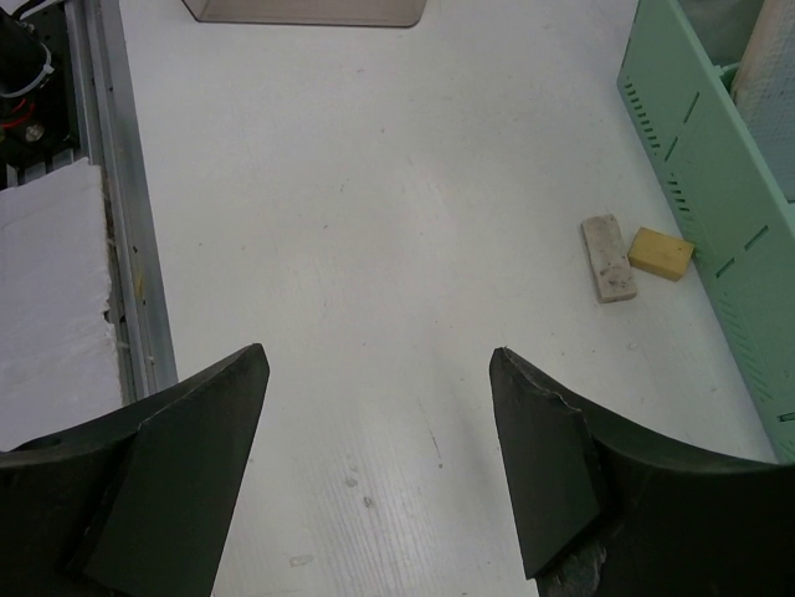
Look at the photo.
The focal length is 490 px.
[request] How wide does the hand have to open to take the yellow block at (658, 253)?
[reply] 3.3 cm.
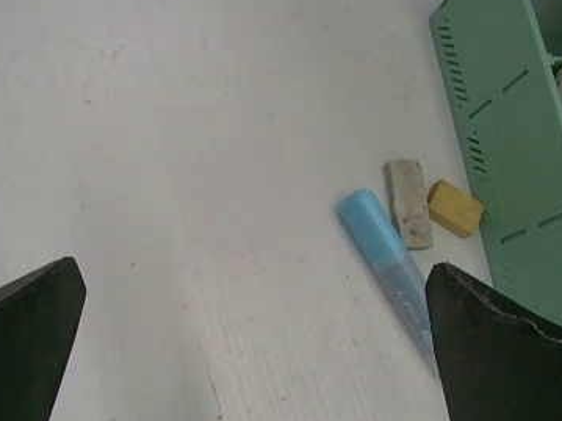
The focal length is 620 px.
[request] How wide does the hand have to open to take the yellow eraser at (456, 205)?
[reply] 2.5 cm.
